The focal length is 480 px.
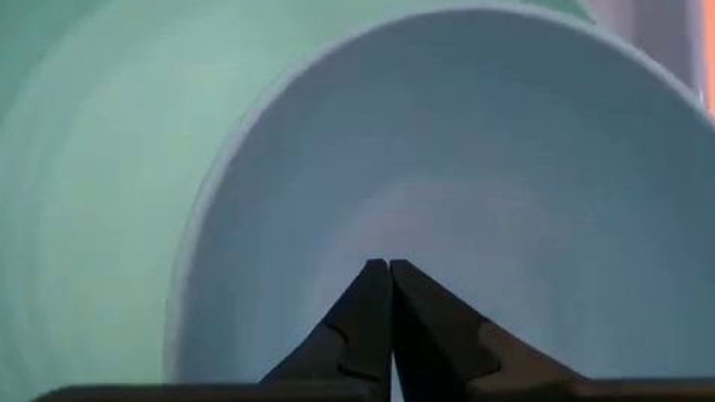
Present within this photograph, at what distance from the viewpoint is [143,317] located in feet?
0.505

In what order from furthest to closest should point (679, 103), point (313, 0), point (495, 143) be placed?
point (313, 0) > point (495, 143) > point (679, 103)

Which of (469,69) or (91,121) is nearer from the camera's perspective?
(469,69)

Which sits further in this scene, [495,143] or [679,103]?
[495,143]

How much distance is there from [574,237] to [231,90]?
12.8 cm

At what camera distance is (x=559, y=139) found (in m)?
0.139

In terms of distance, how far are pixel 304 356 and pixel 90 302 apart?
0.382 ft

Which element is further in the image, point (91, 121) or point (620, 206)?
point (91, 121)

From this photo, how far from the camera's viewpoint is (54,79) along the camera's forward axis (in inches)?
5.94

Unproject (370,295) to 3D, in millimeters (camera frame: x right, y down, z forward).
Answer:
(2, 17, 86)

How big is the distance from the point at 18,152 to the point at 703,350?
0.202 m

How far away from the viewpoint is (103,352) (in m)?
0.148

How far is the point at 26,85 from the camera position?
144 mm

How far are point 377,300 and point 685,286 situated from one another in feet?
0.314

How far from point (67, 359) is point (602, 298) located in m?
0.160

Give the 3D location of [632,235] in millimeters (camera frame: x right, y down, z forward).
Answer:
(77, 10, 137)

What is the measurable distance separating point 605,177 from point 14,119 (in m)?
0.177

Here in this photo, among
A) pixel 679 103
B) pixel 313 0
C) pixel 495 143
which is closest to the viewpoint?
pixel 679 103

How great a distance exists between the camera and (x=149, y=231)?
16.1 cm

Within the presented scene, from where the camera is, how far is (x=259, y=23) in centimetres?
18.8

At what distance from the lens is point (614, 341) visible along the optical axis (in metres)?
0.138

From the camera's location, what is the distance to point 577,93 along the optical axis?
0.131 meters

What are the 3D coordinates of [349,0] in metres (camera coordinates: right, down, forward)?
(-0.004, -0.083, 0.199)
